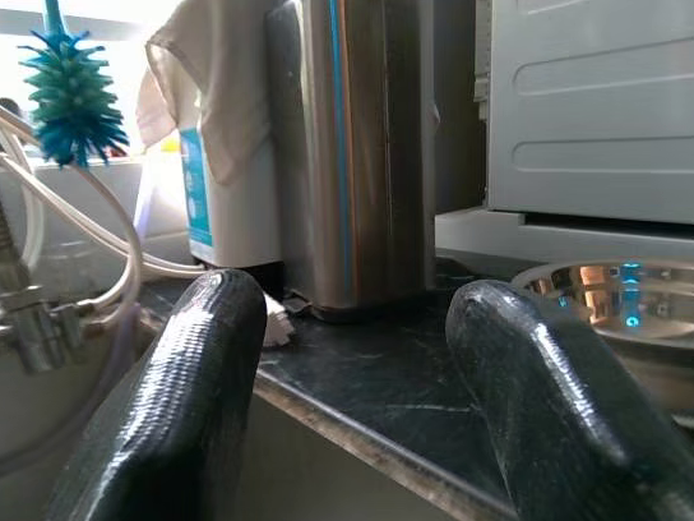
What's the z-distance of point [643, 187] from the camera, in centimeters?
roughly 49.7 cm
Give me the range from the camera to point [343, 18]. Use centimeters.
roughly 34.9 cm
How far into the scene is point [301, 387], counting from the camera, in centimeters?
roughly 28.8 cm
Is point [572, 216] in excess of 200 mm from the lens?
yes
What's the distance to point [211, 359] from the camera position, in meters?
roughly 0.067 m
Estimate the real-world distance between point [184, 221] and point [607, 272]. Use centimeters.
roughly 37.7 cm
